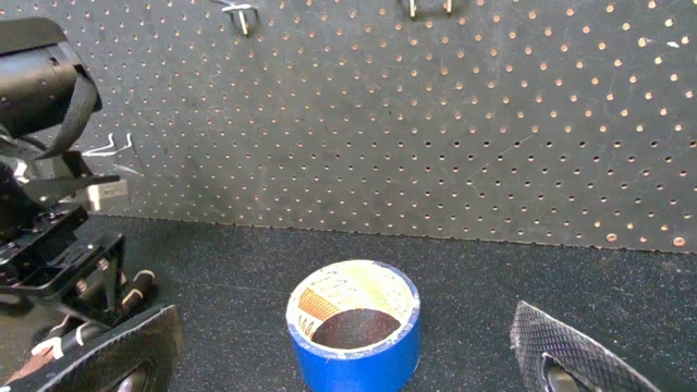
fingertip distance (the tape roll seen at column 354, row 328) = 8.6 inches.
